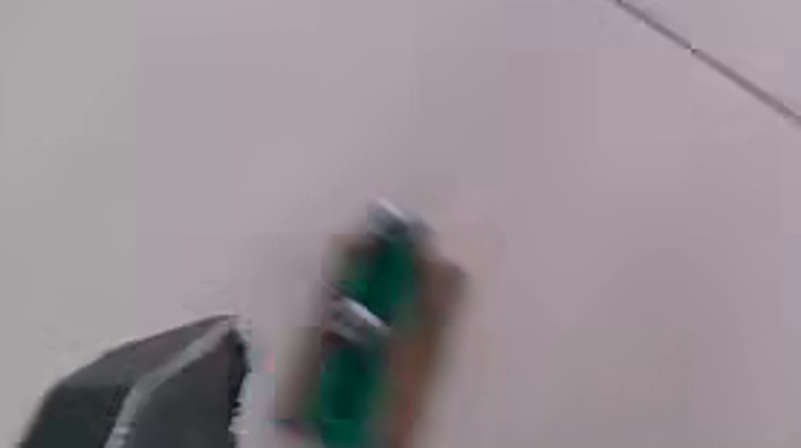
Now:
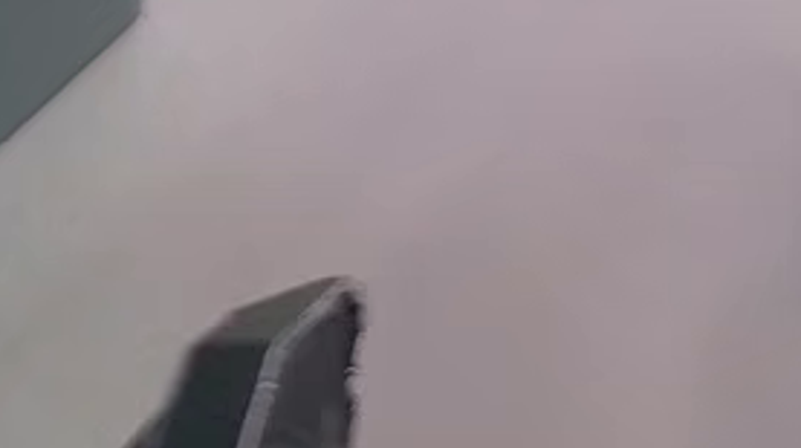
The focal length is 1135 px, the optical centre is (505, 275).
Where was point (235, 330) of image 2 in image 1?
on the gripper
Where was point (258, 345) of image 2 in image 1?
on the gripper
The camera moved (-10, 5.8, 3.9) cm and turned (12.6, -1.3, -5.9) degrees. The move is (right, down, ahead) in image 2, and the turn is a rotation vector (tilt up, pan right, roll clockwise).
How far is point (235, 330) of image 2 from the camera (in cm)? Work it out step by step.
In image 1: it moves with the camera, so can't triangulate
Depth ≈ 8.4 cm
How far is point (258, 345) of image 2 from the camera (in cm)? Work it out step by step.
In image 1: it moves with the camera, so can't triangulate
Depth ≈ 8.0 cm
